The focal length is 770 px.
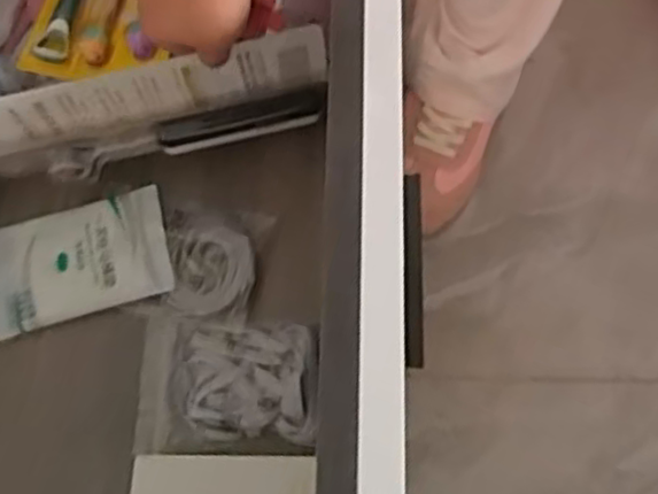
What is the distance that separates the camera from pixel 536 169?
67.1cm

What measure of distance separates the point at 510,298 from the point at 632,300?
0.099 metres

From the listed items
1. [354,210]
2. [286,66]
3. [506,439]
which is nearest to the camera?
[354,210]

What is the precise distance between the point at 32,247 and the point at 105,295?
0.061 meters

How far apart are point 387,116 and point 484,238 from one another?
0.332m

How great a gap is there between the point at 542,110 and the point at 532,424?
277 mm

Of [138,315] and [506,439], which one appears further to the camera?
[506,439]

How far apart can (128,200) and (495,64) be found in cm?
29.8

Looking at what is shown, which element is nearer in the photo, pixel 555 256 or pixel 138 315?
pixel 138 315

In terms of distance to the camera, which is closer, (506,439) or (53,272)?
(53,272)

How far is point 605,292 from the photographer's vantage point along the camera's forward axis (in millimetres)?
629

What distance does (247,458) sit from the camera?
46.3 centimetres

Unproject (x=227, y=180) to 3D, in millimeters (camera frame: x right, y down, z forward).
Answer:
(-71, -47, 544)

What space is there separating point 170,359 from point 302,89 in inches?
7.74

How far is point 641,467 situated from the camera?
0.576 metres

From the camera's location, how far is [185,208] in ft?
1.760

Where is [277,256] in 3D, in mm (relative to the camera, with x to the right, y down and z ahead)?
(-34, 6, 514)

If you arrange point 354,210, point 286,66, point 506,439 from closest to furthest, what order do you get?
point 354,210 < point 286,66 < point 506,439

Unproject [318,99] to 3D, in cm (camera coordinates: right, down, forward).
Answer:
(-0.7, -10.2, 52.3)

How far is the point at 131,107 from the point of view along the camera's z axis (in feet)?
1.627

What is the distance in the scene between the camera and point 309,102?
0.525m

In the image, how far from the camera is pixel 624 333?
614 mm

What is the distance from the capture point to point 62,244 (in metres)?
0.522
